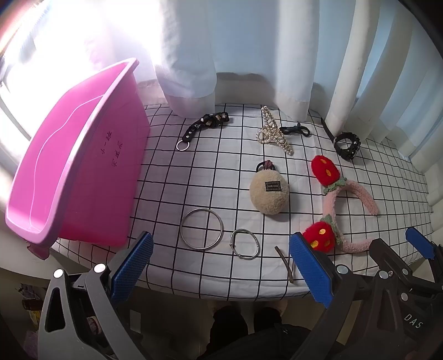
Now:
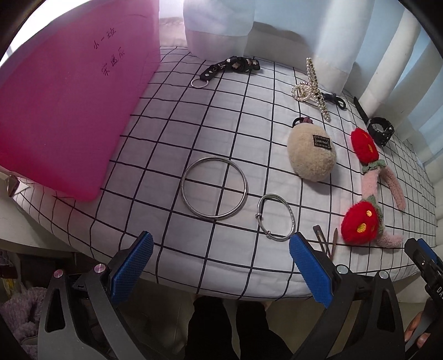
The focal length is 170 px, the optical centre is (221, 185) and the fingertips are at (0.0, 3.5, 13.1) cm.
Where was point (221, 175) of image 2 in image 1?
[205, 220]
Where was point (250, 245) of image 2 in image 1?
[228, 264]
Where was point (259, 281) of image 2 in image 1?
[237, 287]
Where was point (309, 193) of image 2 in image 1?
[270, 223]
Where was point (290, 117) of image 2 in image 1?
[254, 163]
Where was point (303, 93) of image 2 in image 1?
[266, 136]
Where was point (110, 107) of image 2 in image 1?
[123, 184]
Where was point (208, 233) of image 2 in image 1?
[200, 259]
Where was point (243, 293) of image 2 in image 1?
[228, 295]
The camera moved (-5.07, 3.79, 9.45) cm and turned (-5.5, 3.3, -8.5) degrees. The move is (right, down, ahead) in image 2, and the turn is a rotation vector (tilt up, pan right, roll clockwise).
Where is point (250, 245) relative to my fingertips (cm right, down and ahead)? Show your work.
Same point in image 1: (228, 264)
Lens distortion: small
Corrected for the turn = (228, 264) rotated by (5.5, -3.3, 8.5) degrees = (208, 245)
Parallax in x = 208 - 250 = -42 px
Pixels from centre = 208 - 221 = -13 px
Depth = (focal length × move right - pixels from centre × move ahead) / parallax = (170 × (-5.07) - (-13) × 9.45) / (-42) = (-861.9 - (-122.85)) / (-42) = -739.05 / (-42) = 17.6 cm
Right of the camera ≈ 3.1 cm
Down from the camera ≈ 6.5 cm
Offset = (right, down, depth) - fingertips = (3.1, 6.5, 17.6) - (0.0, 3.5, 13.1) = (3.1, 3.0, 4.5) cm
Between the fingers? no
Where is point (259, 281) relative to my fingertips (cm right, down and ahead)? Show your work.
Same point in image 1: (237, 287)
Lens distortion: too large to triangulate
Estimated depth ≈ 15.5 cm
Right of the camera ≈ 3.9 cm
Down from the camera ≈ 10.0 cm
Offset = (right, down, depth) - fingertips = (3.9, 10.0, 15.5) - (0.0, 3.5, 13.1) = (3.9, 6.5, 2.4) cm
Between the fingers? no
